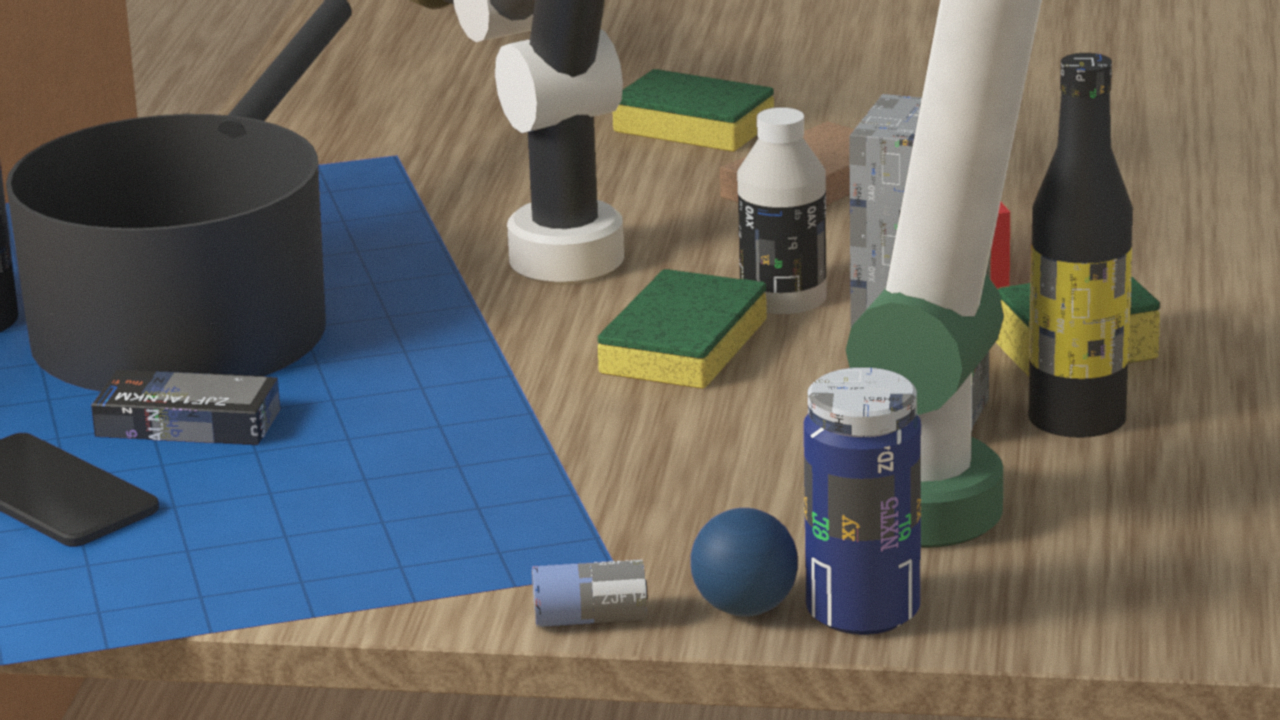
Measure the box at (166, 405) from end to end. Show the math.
Actual size ≈ 11.3 cm
Opposite edges: (93, 402), (277, 412)
Size in the image = √((277 − 93)² + (412 − 402)²) = 184 px
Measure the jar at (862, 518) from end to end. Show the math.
Actual size ≈ 14.5 cm
Opposite edges: (862, 368), (862, 634)
Size in the image = 634 − 368 = 266 px
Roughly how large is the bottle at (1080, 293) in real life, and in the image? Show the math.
Actual size ≈ 23.7 cm
Opposite edges: (1076, 437), (1087, 52)
Size in the image = √((1087 − 1076)² + (437 − 52)²) = 385 px
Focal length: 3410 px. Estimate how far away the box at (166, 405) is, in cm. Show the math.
Distance = focal length × actual size / size in the image = 3410 × 11.3 / 184 = 209.4 cm
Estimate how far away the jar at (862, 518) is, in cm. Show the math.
Distance = focal length × actual size / size in the image = 3410 × 14.5 / 266 = 185.9 cm
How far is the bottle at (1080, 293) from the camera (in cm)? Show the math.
Distance = focal length × actual size / size in the image = 3410 × 23.7 / 385 = 209.9 cm
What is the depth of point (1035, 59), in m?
2.662
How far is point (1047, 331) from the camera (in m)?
2.045
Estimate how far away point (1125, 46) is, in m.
2.682
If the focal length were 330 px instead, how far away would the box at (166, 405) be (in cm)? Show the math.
Distance = focal length × actual size / size in the image = 330 × 11.3 / 184 = 20.3 cm
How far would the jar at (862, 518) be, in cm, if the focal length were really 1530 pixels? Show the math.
Distance = focal length × actual size / size in the image = 1530 × 14.5 / 266 = 83.4 cm
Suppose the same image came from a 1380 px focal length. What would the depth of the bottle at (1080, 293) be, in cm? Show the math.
Distance = focal length × actual size / size in the image = 1380 × 23.7 / 385 = 85.0 cm
